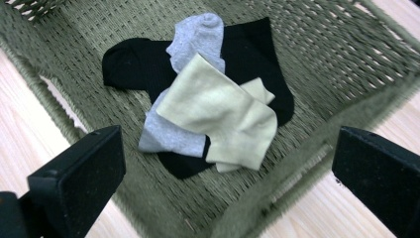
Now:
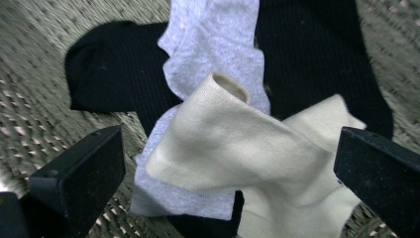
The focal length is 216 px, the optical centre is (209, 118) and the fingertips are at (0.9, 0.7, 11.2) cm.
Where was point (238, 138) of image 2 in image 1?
[208, 87]
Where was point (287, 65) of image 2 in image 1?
[237, 68]
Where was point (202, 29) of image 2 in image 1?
[192, 44]
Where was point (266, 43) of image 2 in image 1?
[226, 56]
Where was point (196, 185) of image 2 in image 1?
[184, 121]
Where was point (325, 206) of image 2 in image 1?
[254, 137]
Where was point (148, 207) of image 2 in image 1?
[150, 144]
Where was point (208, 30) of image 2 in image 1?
[195, 45]
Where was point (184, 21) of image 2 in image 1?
[182, 39]
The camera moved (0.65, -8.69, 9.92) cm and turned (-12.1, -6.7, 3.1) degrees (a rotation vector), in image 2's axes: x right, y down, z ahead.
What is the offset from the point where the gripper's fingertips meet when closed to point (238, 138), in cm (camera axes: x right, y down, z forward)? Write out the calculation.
Match in image 1: (208, 87)
Lens distortion: small
Corrected for the turn = (208, 87) rotated by (12.1, 6.7, -3.1) degrees = (231, 37)
Shift in y = 37 − 138 = -101 px
Pixels from centre = 37 − 118 = -81 px
Depth = (focal length × move down − pixels from centre × move ahead) ÷ shift = (216 × (-8.69) − (-81) × 9.92) ÷ (-101) = (-1877.04 − (-803.52)) ÷ (-101) = -1073.52 ÷ (-101) = 10.6 cm
Right of the camera = (x − centre x) × depth ÷ focal length = (238 − 209) × 10.6 ÷ 216 = 1.4 cm
Down from the camera = (y − centre y) × depth ÷ focal length = (138 − 118) × 10.6 ÷ 216 = 1.0 cm
From the fingertips = (right, down, depth) − fingertips = (1.4, 1.0, 10.6) − (0.9, 0.7, 11.2) = (0.5, 0.3, -0.6) cm
Between the fingers? yes
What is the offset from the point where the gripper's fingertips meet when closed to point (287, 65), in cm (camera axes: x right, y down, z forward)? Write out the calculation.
Match in image 1: (237, 68)
Lens distortion: small
Corrected for the turn = (237, 68) rotated by (12.1, 6.7, -3.1) degrees = (262, 12)
Shift in y = 12 − 65 = -53 px
Pixels from centre = 12 − 118 = -106 px
Depth = (focal length × move down − pixels from centre × move ahead) ÷ shift = (216 × (-8.69) − (-106) × 9.92) ÷ (-53) = (-1877.04 − (-1051.52)) ÷ (-53) = -825.52 ÷ (-53) = 15.6 cm
Right of the camera = (x − centre x) × depth ÷ focal length = (287 − 209) × 15.6 ÷ 216 = 5.6 cm
Down from the camera = (y − centre y) × depth ÷ focal length = (65 − 118) × 15.6 ÷ 216 = -3.8 cm
From the fingertips = (right, down, depth) − fingertips = (5.6, -3.8, 15.6) − (0.9, 0.7, 11.2) = (4.7, -4.5, 4.4) cm
Between the fingers? no
